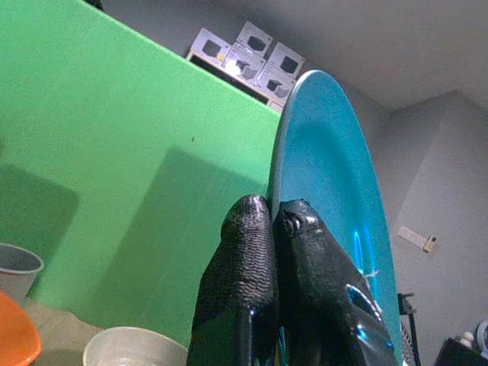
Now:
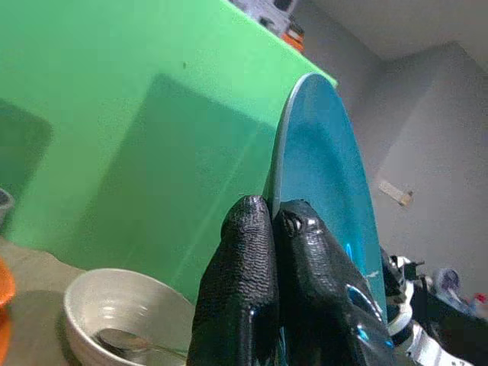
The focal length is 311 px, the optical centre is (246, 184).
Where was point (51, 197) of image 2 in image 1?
[76, 260]
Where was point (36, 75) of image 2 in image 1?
[70, 155]
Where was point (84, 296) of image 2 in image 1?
[101, 354]
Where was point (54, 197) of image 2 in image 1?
[79, 260]
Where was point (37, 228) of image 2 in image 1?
[62, 289]
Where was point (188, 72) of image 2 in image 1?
[197, 144]
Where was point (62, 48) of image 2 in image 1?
[91, 132]
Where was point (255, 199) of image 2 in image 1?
on the gripper
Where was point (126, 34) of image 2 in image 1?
[144, 117]
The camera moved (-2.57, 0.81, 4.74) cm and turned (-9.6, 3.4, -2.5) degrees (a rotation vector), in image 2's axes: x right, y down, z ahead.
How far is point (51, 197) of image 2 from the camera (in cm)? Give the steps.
Match in image 1: (76, 260)
Lens distortion: small
With the camera's turn undone = (76, 260) rotated by (9.6, -3.4, 2.5) degrees = (54, 200)
Disparity in x = 54 - 51 = 3 px, too small to triangulate
Estimated depth ~ 45.1 cm
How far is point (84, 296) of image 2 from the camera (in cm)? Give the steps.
Match in image 1: (101, 354)
Lens distortion: small
With the camera's turn undone = (101, 354) rotated by (9.6, -3.4, 2.5) degrees = (83, 289)
Disparity in y = 289 - 296 = -7 px, too small to triangulate
Estimated depth ~ 35.8 cm
